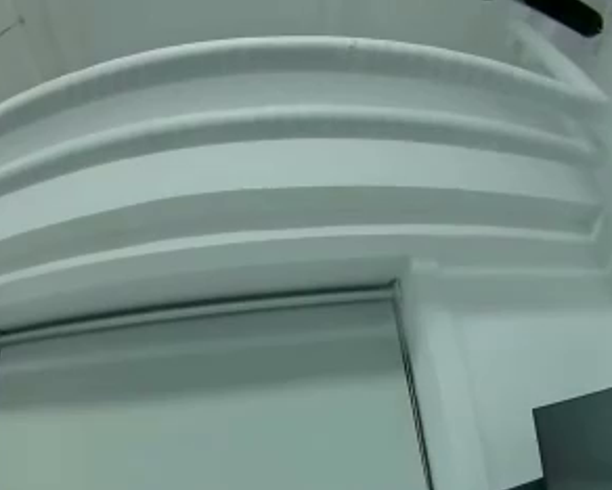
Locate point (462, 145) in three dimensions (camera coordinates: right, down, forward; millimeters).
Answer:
(468, -340, 946)

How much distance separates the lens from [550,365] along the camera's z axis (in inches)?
32.11

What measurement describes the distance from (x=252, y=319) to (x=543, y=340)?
1.08 m

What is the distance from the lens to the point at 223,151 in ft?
4.01

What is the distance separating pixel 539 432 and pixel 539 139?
94.0 centimetres

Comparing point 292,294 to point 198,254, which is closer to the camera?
point 198,254

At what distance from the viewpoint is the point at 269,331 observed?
1133mm

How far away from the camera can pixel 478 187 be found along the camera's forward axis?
111.6 centimetres

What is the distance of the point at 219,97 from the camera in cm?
164.5

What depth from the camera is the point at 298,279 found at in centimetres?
114.0

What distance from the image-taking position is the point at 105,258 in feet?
3.68

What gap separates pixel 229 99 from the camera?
5.338 feet

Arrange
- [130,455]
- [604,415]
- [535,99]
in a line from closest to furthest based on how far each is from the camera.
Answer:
[604,415], [535,99], [130,455]

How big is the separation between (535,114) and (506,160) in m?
0.59

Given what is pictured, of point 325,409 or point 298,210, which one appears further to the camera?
point 298,210

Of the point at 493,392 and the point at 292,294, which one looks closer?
the point at 493,392

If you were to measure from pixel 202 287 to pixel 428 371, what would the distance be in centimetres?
81.9

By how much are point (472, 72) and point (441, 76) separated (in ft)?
0.28

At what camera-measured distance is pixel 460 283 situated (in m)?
1.01

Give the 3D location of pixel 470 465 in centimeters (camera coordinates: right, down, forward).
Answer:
(42.9, 58.7, 62.5)

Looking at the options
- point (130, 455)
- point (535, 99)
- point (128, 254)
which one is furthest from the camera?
point (128, 254)

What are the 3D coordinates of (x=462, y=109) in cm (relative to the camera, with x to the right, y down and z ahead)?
(76.8, -76.0, 156.8)

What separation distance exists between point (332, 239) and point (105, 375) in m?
0.96
